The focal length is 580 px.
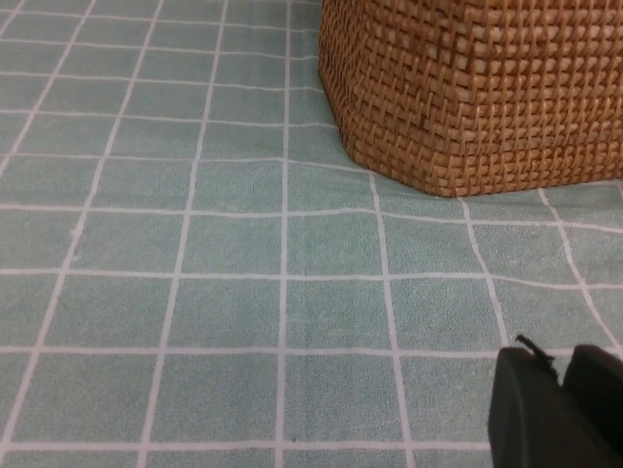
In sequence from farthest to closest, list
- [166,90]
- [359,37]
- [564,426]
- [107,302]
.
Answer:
[166,90], [359,37], [107,302], [564,426]

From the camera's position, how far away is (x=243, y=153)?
0.33 meters

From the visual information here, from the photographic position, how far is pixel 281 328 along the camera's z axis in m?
0.24

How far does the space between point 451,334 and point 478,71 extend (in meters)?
0.12

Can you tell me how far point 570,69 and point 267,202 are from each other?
0.16 meters

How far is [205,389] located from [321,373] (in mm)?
45

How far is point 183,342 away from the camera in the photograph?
236mm

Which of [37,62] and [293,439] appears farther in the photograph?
[37,62]

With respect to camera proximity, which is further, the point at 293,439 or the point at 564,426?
the point at 293,439

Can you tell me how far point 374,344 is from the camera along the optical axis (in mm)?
243

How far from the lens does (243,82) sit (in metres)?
0.38

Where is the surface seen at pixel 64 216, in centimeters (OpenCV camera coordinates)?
(-11.7, -0.8, 28.2)

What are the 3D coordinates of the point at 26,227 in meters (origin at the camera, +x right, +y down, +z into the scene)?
(-0.131, -0.003, 0.275)

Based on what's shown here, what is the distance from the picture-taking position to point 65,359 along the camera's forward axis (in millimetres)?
227

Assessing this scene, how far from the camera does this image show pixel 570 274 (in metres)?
0.28

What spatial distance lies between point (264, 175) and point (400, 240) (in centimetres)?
8.2

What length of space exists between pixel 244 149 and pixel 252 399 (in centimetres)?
15.4

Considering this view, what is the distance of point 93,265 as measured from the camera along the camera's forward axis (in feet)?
0.86

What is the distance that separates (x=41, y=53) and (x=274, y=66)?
0.15 metres

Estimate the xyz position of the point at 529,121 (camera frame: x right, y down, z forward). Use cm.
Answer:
(10.7, -5.5, 28.8)

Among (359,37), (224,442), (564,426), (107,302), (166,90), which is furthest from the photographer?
(166,90)

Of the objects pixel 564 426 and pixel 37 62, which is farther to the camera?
pixel 37 62

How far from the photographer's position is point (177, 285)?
10.13 inches
